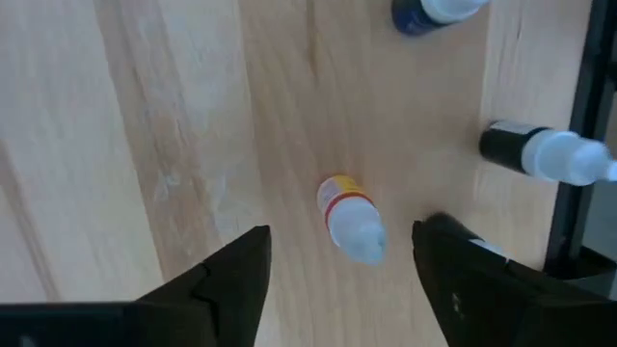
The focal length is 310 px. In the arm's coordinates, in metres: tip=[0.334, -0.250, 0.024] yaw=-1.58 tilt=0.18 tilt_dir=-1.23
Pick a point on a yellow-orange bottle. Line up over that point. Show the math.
Yellow-orange bottle: pixel (349, 221)
Where the gripper would land: (339, 231)
Error right in the image ≈ -0.001 m
Error up in the image ≈ 0.010 m
Image right, in the arm's axes = (cos(yaw), sin(yaw)) = (cos(-1.58), sin(-1.58)) = (-0.009, -1.000)
Image up, in the arm's axes = (-sin(yaw), cos(yaw)) = (1.000, -0.009)
Move = error right × image right + error up × image up = -0.001 × (-0.009, -1.000) + 0.010 × (1.000, -0.009) = (0.010, 0.001) m
Target = tip + move = (0.334, -0.250) + (0.010, 0.001) = (0.344, -0.249) m
Distance to move = √(0.010² + 0.001²) = 0.010 m
Lined up already (within 0.02 m)? 0.010 < 0.02, so yes
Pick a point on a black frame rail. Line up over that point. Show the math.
Black frame rail: pixel (578, 115)
Where the gripper would land: (339, 231)
Error right in the image ≈ 0.114 m
Error up in the image ≈ 0.036 m
Image right, in the arm's axes = (cos(yaw), sin(yaw)) = (cos(-1.58), sin(-1.58)) = (-0.009, -1.000)
Image up, in the arm's axes = (-sin(yaw), cos(yaw)) = (1.000, -0.009)
Move = error right × image right + error up × image up = 0.114 × (-0.009, -1.000) + 0.036 × (1.000, -0.009) = (0.035, -0.114) m
Target = tip + move = (0.334, -0.250) + (0.035, -0.114) = (0.369, -0.364) m
Distance to move = √(0.035² + (-0.114)²) = 0.119 m
Lined up already (within 0.02 m)? 0.119 ≥ 0.02, so no
